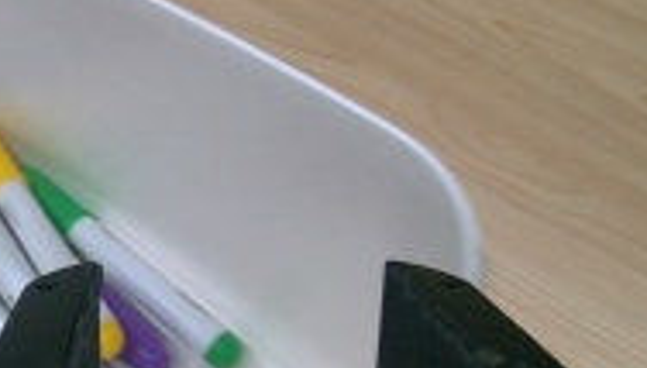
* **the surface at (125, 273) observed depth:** 29.0 centimetres.
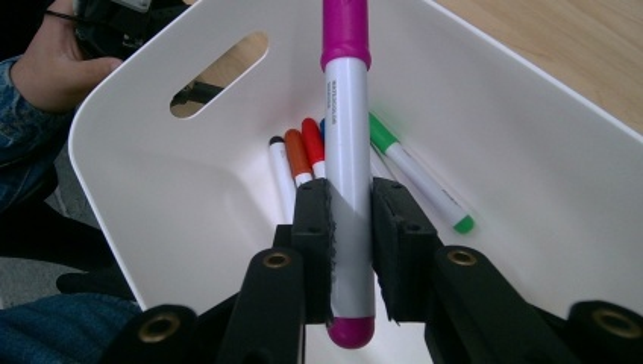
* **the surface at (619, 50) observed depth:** 27.7 centimetres.
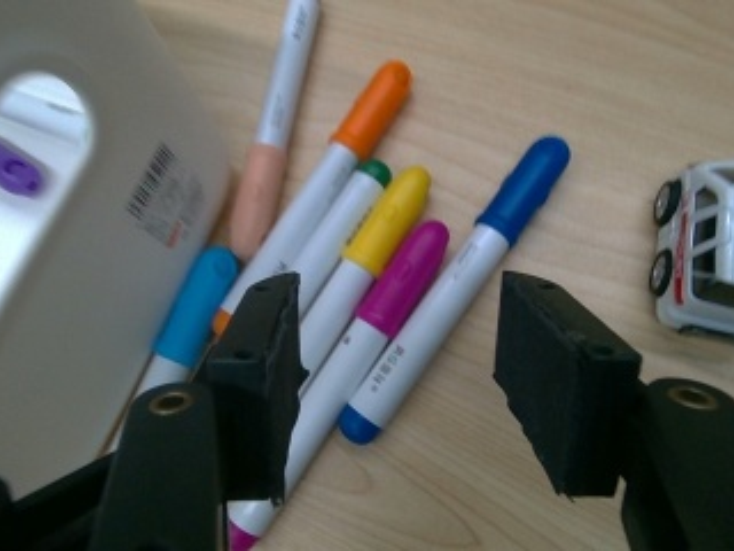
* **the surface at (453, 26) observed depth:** 22.9 centimetres.
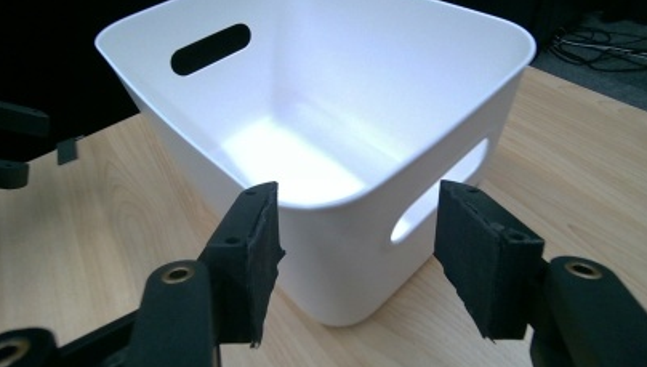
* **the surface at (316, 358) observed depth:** 22.8 centimetres.
